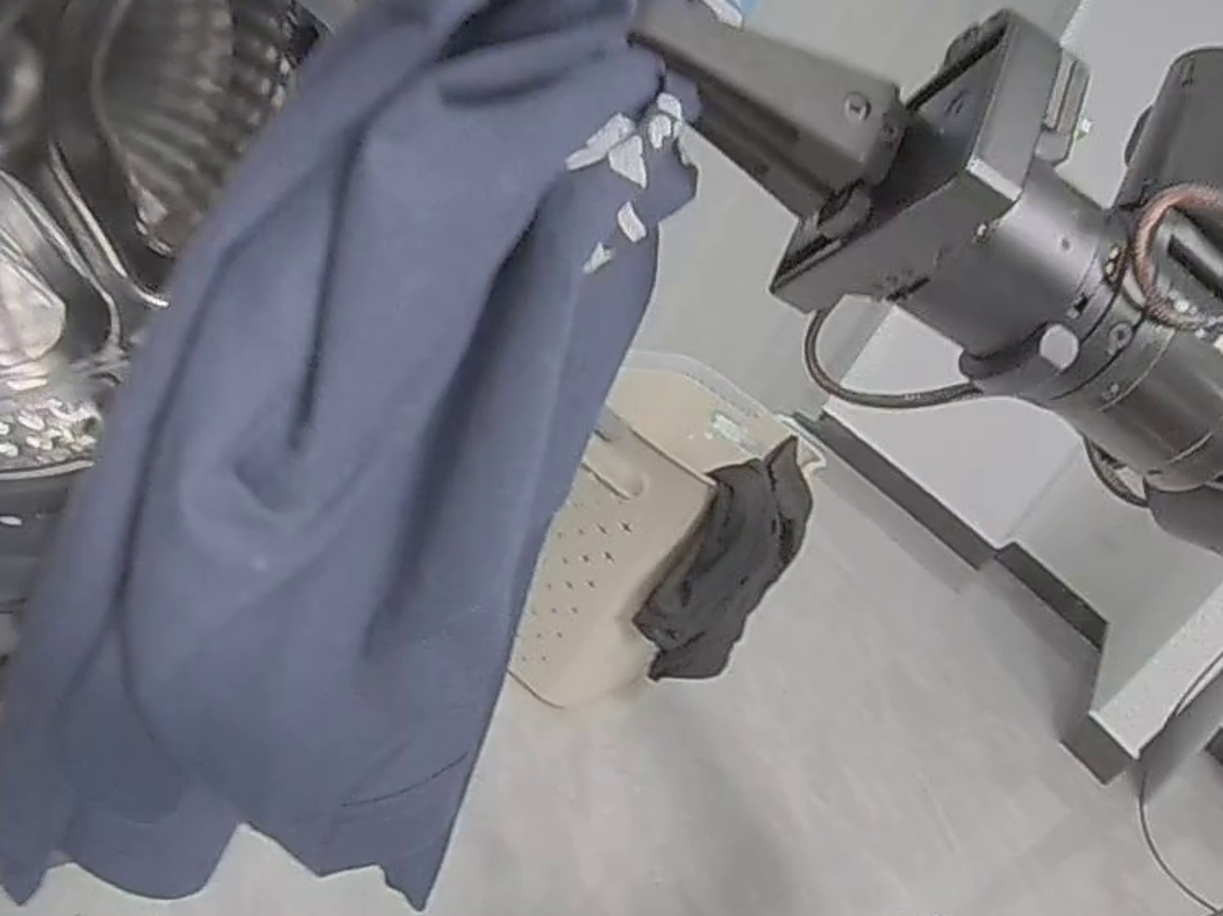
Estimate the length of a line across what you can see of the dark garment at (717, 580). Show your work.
Actual size: about 32.0 cm
Edge pixels: (663, 677), (796, 442)
Size in the image = sqrt((796 - 663)^2 + (677 - 442)^2) = 270 px
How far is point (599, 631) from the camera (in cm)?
90.5
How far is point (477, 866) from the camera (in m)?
0.76
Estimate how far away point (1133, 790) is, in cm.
160.8
